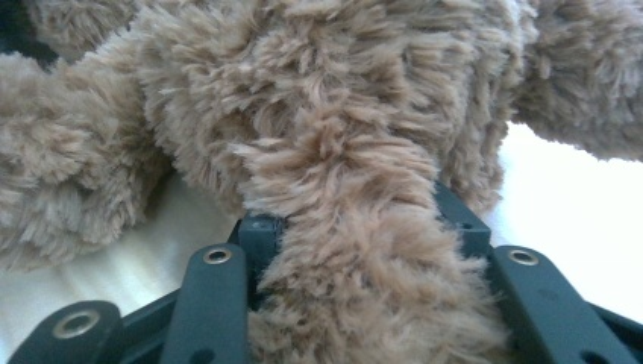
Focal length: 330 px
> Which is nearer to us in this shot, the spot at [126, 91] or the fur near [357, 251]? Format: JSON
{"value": "fur near [357, 251]"}
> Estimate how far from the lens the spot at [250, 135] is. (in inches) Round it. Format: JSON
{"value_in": 3}
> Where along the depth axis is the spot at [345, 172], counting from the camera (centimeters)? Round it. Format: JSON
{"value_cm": 7}
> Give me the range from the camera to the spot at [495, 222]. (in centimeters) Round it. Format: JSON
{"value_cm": 15}
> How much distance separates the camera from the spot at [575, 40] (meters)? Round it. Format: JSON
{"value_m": 0.09}
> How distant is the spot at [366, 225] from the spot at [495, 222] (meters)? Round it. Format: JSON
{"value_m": 0.11}
